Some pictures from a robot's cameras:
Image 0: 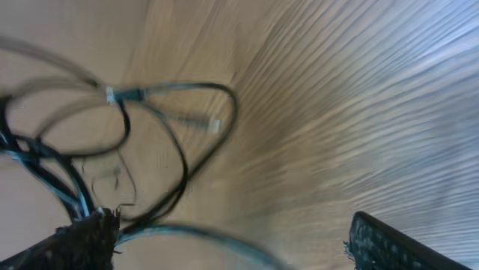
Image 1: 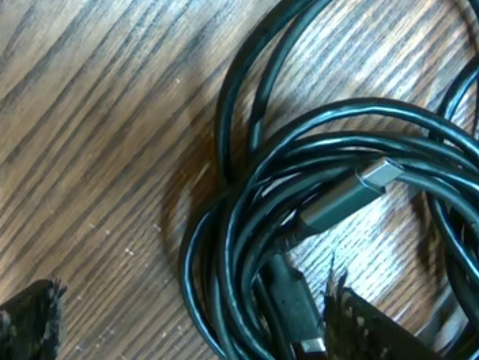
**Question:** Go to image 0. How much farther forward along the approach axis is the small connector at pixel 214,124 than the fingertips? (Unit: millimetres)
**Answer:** That'd be 308 mm.

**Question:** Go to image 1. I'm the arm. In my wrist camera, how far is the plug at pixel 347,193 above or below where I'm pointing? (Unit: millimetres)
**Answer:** Should be 11 mm up.

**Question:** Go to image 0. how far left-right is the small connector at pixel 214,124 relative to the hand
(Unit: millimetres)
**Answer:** That's 41 mm to the left.

